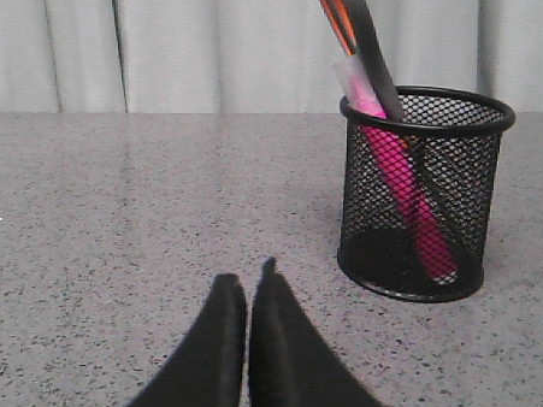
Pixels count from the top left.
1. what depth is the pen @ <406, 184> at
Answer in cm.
29.6 cm
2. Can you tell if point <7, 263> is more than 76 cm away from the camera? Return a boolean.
false
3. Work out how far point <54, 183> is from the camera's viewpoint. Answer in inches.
18.0 in
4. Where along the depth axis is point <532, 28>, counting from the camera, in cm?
65.3 cm
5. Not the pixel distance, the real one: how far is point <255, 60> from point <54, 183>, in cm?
29.2 cm
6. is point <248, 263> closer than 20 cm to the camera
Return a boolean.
false
